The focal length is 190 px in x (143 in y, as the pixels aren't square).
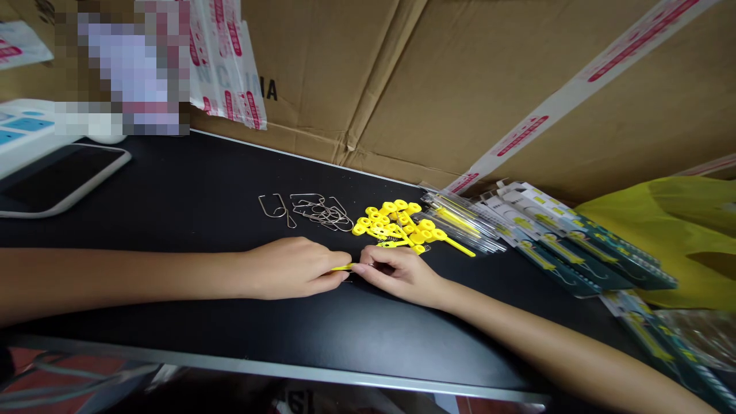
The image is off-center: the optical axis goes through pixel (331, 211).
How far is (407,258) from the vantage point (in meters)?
0.194

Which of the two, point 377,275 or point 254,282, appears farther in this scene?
point 377,275

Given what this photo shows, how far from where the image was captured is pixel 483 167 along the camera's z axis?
358 millimetres

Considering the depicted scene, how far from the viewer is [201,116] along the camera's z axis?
14.17 inches

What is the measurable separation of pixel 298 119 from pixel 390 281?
13.76 inches

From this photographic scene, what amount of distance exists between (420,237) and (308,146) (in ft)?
0.986

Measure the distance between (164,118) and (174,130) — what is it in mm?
23

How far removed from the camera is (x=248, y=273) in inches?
6.20

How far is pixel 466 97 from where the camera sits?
0.260 m

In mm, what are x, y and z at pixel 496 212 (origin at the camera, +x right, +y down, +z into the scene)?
(318, 2, 360)

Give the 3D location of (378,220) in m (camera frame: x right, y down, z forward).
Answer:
(0.076, 0.020, 0.297)

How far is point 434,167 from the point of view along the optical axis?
0.376m

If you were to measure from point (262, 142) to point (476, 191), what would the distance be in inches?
18.58

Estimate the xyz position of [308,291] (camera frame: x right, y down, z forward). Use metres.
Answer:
(-0.021, 0.099, 0.175)

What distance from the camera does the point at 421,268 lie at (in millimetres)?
198

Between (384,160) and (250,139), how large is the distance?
0.895ft

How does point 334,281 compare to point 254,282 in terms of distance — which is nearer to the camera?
point 254,282

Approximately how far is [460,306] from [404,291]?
64 millimetres

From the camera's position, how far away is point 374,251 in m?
0.200

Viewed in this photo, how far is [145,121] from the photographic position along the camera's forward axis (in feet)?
0.886
